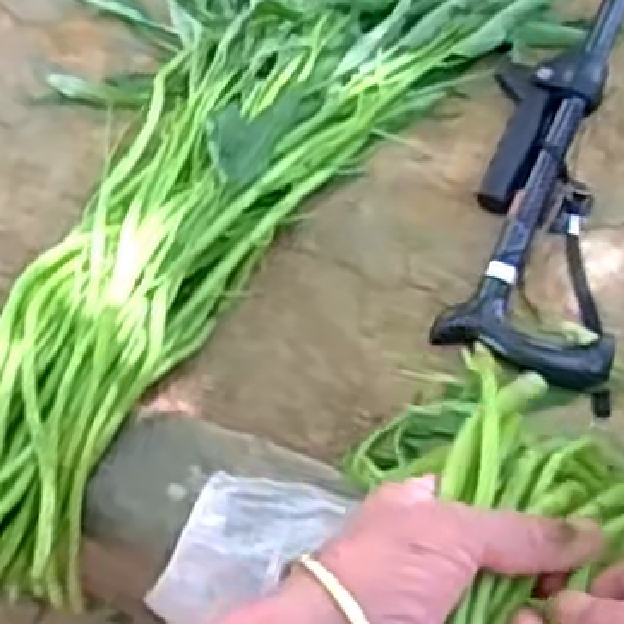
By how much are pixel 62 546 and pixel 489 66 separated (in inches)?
18.72

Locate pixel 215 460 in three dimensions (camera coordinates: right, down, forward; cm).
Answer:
(-5.8, 9.0, 75.9)

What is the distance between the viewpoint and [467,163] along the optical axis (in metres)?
0.909

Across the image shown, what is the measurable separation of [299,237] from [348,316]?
0.218 ft

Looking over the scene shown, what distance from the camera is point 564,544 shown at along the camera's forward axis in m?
0.390

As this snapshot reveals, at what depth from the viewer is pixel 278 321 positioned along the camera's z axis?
2.822 feet

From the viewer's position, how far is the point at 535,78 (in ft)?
2.951

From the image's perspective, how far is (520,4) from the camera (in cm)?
97.1

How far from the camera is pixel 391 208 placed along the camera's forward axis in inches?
34.70

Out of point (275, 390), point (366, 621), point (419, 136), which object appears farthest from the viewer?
point (419, 136)

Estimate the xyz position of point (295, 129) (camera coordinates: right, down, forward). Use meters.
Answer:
(-0.011, -0.128, 0.862)

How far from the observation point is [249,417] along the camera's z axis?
82.1 centimetres

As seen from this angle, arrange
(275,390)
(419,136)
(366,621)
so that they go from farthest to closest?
(419,136), (275,390), (366,621)

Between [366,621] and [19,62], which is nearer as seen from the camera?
[366,621]

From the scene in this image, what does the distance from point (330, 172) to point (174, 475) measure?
0.247m

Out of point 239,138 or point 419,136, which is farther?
point 419,136

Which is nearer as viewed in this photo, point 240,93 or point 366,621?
point 366,621

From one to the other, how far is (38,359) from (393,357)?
0.237 meters

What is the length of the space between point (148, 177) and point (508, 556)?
490 mm

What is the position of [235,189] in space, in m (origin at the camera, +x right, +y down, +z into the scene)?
(-0.049, -0.080, 0.805)

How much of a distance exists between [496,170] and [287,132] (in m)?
0.151

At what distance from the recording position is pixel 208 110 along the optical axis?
33.94 inches

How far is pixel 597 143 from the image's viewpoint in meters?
0.904
